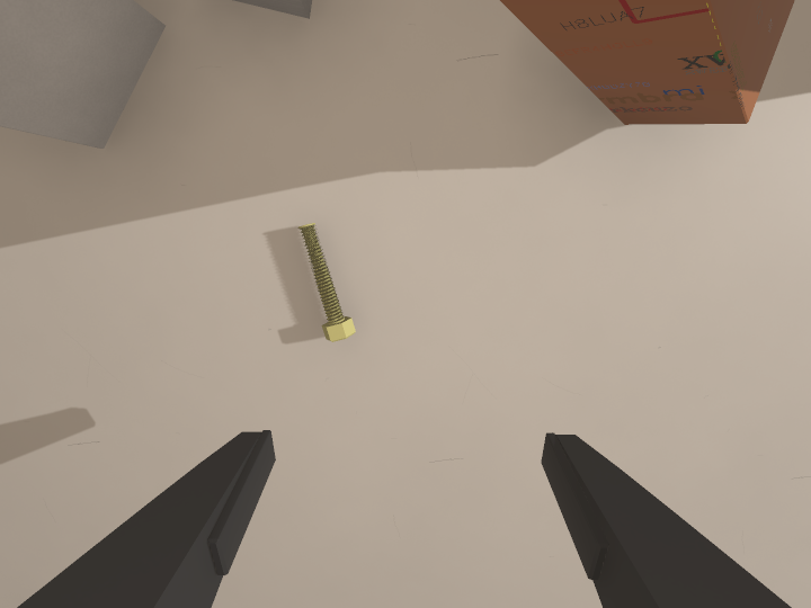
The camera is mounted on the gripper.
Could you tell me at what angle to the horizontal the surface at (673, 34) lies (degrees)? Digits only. 90
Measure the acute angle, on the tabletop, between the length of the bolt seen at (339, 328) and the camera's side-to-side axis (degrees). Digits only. 75
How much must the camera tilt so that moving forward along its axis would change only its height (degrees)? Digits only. 13
